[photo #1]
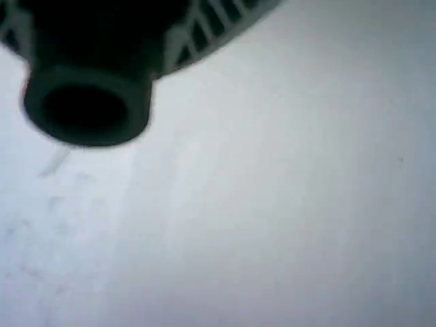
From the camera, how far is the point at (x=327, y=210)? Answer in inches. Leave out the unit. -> 5.5
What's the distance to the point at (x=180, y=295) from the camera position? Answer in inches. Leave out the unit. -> 5.5
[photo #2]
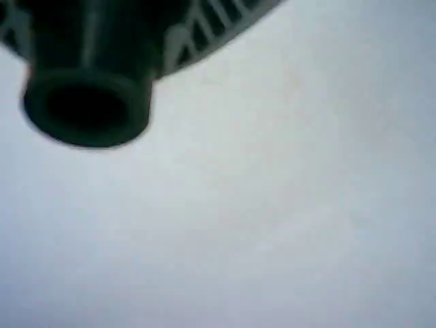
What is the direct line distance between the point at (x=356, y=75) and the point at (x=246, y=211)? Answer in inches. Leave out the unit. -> 3.2
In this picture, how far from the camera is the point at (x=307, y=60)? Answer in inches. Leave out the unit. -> 5.6
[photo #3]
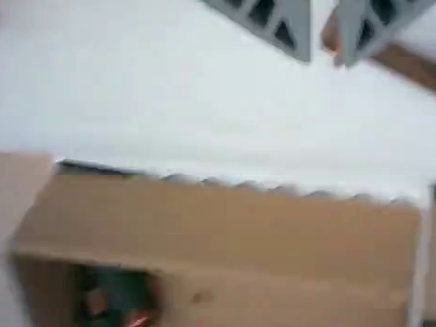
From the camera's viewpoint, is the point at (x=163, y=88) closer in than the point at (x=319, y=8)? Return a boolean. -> false
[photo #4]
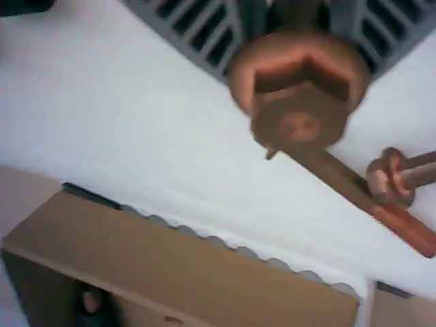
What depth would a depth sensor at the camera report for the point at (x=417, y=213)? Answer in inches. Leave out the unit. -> 2.6
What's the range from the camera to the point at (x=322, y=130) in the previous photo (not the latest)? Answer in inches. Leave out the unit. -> 5.4
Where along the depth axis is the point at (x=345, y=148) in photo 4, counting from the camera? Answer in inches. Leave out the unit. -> 2.6
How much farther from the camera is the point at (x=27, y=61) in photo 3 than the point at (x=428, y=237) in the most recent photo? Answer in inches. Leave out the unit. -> 3.5
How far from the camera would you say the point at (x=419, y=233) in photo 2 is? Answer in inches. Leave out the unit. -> 5.9
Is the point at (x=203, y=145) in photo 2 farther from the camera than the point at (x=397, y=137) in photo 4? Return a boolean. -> true
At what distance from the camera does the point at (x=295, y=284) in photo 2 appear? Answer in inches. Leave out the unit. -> 5.9
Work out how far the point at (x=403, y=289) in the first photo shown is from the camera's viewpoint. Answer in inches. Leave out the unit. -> 6.0
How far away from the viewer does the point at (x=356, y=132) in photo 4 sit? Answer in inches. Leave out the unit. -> 2.5
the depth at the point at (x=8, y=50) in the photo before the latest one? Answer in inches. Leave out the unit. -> 6.0
